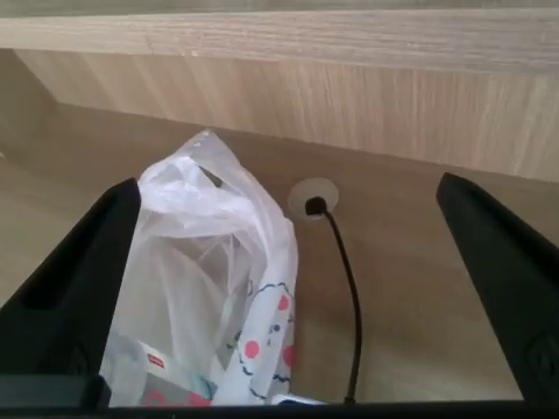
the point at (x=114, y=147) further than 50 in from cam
No.

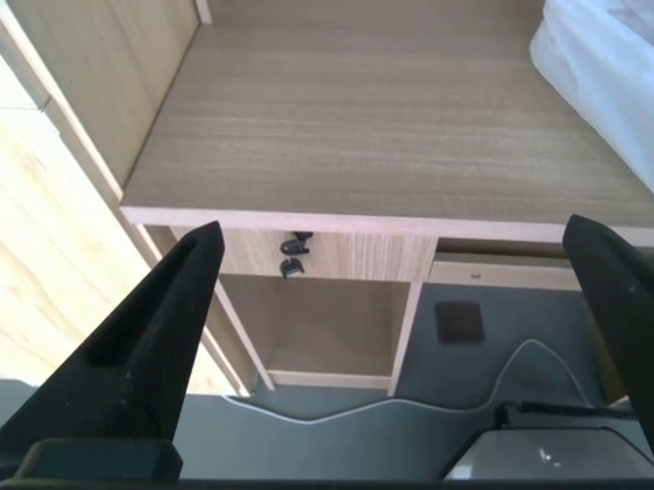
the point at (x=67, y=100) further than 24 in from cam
No.

